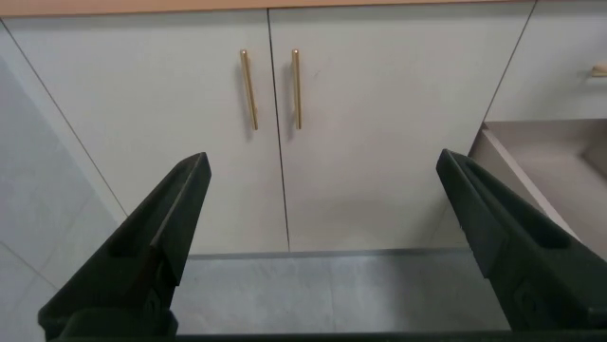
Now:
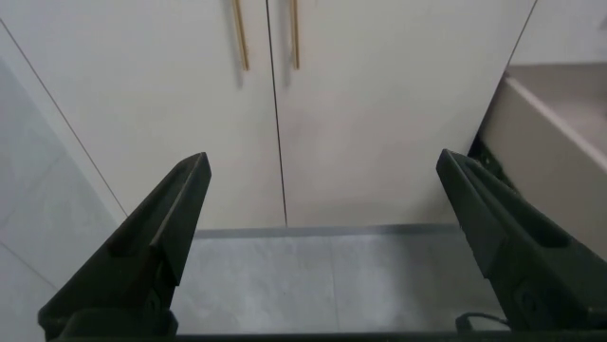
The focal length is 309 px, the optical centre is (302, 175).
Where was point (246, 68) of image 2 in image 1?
[254, 126]
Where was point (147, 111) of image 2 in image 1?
[166, 159]
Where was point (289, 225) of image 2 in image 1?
[291, 248]
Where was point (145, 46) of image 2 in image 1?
[167, 108]
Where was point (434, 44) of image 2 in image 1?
[419, 105]
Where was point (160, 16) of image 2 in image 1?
[181, 86]
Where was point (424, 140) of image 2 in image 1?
[413, 179]
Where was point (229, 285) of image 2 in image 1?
[236, 304]
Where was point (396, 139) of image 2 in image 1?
[388, 179]
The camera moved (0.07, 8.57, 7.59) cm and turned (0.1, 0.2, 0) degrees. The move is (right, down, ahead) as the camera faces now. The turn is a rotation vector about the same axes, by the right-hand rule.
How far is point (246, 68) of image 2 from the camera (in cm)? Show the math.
In image 1: (254, 126)
Lens distortion: small
Corrected for the turn = (254, 126) rotated by (-0.1, -0.2, 0) degrees = (253, 127)
Disparity in y = 127 - 68 = 59 px
Pixels from centre = 127 - 175 = -48 px
Depth = (focal length * move down - pixels from centre * move ahead) / disparity = (309 * 8.57 - (-48) * 7.59) / 59 = (2648.13 - (-364.32)) / 59 = 3012.45 / 59 = 51.1 cm
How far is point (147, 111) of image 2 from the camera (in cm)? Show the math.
In image 1: (166, 159)
Lens distortion: small
Corrected for the turn = (166, 159) rotated by (-0.1, -0.2, 0) degrees = (165, 160)
Disparity in y = 160 - 111 = 49 px
Pixels from centre = 160 - 175 = -15 px
Depth = (focal length * move down - pixels from centre * move ahead) / disparity = (309 * 8.57 - (-15) * 7.59) / 49 = (2648.13 - (-113.85)) / 49 = 2761.98 / 49 = 56.4 cm
